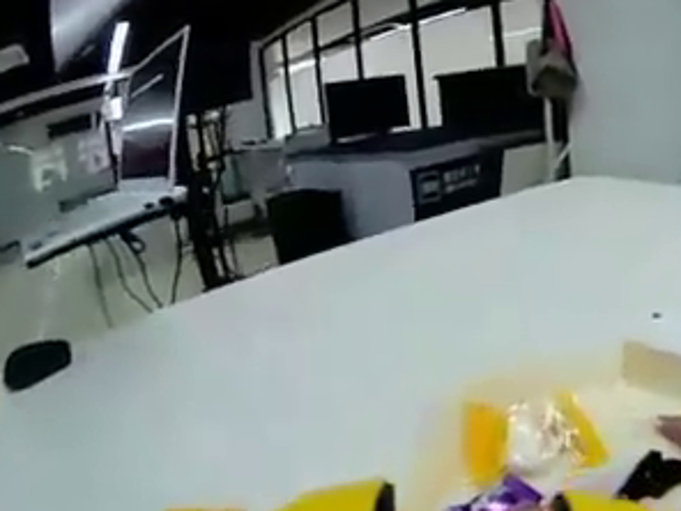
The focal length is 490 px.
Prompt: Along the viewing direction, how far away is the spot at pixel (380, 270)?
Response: about 60.2 centimetres

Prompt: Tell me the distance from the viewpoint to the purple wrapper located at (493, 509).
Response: about 19.4 centimetres

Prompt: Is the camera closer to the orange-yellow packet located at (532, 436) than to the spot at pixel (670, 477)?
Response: no

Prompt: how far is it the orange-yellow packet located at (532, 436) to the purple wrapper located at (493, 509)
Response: about 4.9 centimetres

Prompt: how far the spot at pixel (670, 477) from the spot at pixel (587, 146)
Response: about 251.8 centimetres

